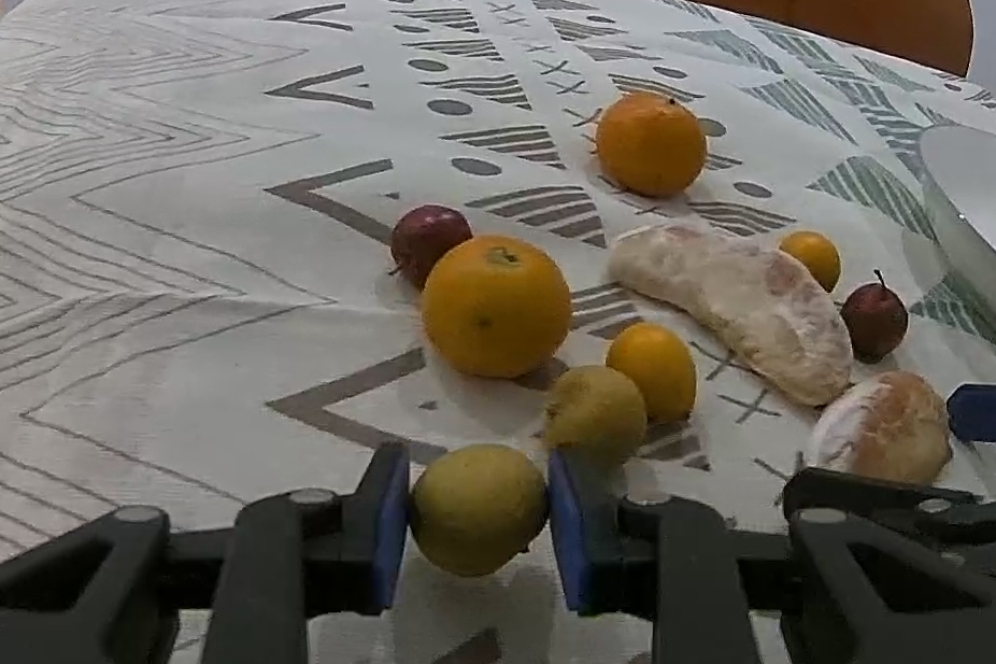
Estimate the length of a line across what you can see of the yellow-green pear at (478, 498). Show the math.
Real size ≈ 2.4 cm
Endpoints: (478, 444), (478, 577)
Apparent size = 577 − 444 = 133 px
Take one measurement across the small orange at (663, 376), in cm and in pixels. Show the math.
Real size ≈ 2.9 cm
Endpoints: (626, 327), (691, 413)
Apparent size = √((691 − 626)² + (413 − 327)²) = 108 px
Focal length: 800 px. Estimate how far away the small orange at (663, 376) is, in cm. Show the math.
Depth = focal length × real size / apparent size = 800 × 2.9 / 108 = 21.5 cm
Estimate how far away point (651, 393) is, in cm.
20.7
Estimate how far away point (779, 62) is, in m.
0.47
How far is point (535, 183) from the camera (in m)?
0.29
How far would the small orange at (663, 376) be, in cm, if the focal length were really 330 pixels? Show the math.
Depth = focal length × real size / apparent size = 330 × 2.9 / 108 = 8.9 cm
